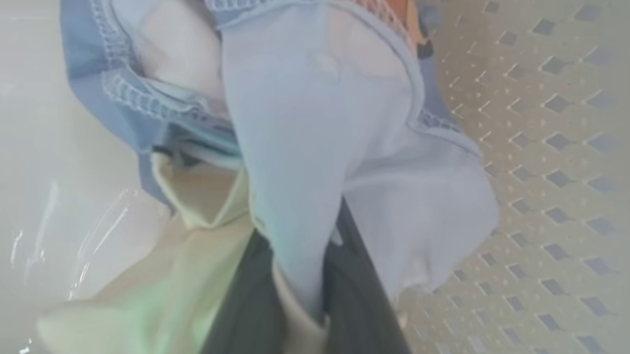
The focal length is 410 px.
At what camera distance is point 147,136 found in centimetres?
10.8

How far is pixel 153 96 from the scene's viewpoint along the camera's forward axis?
0.337ft

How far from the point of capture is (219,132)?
10.5 centimetres

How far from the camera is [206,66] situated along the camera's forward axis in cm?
9.9

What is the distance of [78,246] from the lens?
187 millimetres

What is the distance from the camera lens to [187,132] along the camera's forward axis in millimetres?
106

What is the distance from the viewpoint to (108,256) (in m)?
0.191

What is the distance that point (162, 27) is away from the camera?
9.5 centimetres

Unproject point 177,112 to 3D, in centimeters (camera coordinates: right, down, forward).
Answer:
(-3.5, -1.6, 10.3)

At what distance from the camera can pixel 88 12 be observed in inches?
3.78

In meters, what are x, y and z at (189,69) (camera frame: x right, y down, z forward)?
(-0.031, -0.026, 0.099)

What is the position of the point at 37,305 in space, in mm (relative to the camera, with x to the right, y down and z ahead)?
(-123, 56, 187)
